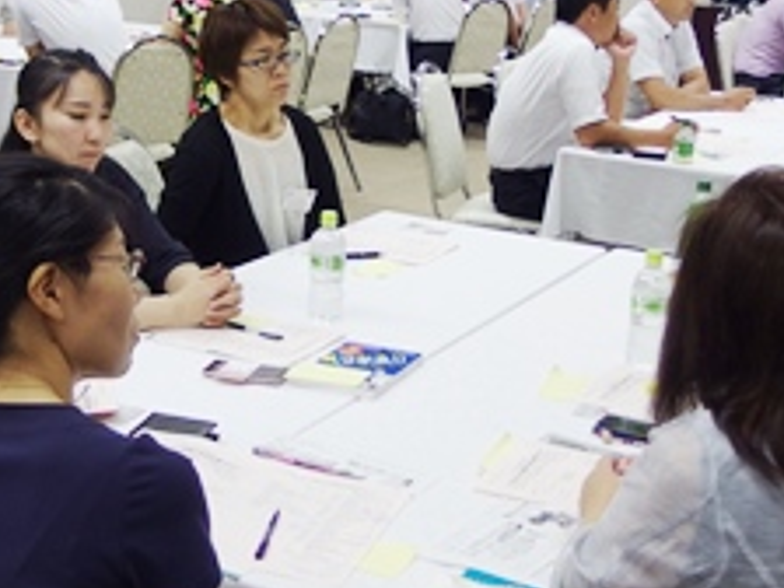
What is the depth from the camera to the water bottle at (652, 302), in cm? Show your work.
Edges: (659, 250), (636, 368)
Actual size across the view ≈ 20.8 cm
Apparent size = sqrt((659 - 636)^2 + (368 - 250)^2) = 120 px
Focal length ≈ 1380 px
Distance from the camera = focal length * actual size / apparent size = 1380 * 20.8 / 120 = 239.2 cm
